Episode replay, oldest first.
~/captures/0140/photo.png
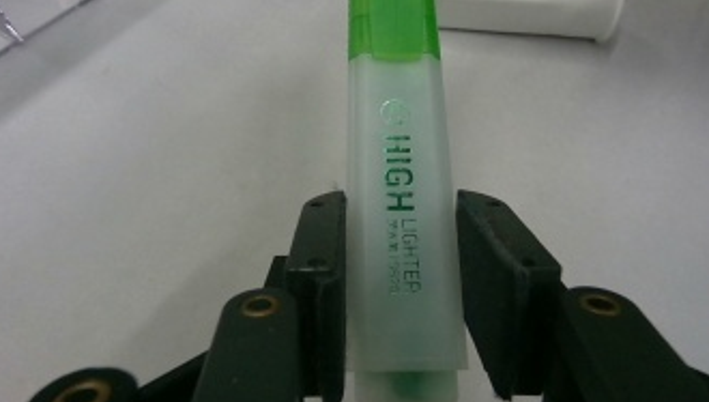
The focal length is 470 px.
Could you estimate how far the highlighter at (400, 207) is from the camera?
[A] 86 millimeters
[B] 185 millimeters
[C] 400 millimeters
A
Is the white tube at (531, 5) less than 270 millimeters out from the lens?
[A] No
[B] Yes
B
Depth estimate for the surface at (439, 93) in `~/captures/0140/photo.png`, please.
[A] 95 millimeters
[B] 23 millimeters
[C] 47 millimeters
A
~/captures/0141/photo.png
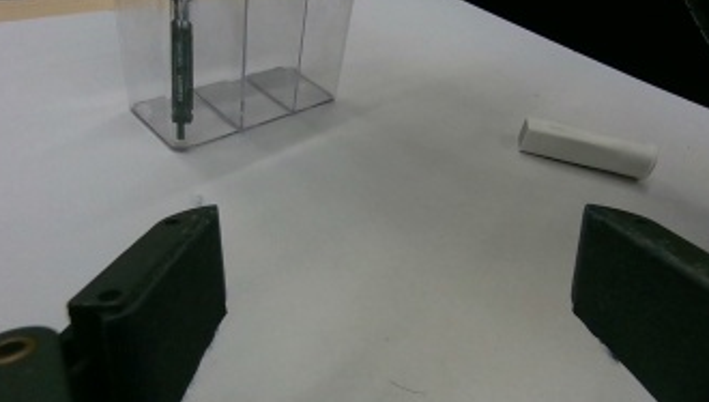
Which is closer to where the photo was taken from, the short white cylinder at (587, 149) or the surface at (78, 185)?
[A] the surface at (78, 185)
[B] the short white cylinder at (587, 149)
A
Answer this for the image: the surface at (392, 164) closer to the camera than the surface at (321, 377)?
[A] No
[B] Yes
A
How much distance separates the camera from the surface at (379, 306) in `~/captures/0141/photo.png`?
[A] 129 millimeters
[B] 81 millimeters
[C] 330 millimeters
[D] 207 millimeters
D
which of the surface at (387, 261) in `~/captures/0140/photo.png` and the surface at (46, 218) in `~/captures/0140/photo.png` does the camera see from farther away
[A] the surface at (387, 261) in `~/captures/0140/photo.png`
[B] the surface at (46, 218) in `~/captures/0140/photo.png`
B
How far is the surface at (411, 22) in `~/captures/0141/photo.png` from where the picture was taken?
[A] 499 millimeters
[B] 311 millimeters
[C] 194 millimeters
A
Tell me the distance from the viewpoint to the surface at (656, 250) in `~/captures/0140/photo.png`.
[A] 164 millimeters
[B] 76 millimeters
A
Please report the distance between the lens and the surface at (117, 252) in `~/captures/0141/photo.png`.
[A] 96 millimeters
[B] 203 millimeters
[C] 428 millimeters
B
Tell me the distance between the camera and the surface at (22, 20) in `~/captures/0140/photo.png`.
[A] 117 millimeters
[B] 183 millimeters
B
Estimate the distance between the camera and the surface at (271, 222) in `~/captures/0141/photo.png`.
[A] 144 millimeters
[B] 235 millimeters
B
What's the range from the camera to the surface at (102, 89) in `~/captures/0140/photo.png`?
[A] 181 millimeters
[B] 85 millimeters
A
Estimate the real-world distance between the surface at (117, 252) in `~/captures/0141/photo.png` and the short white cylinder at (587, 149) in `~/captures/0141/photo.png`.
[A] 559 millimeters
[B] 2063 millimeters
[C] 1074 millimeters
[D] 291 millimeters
D
